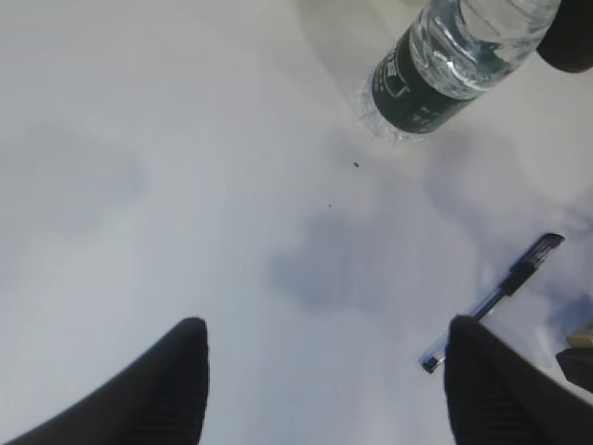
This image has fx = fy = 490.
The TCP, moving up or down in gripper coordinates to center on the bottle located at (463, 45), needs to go 2.6 inches up.
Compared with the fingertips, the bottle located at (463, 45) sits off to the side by 2.7 inches to the right.
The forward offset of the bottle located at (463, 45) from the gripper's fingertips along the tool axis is 6.3 inches.
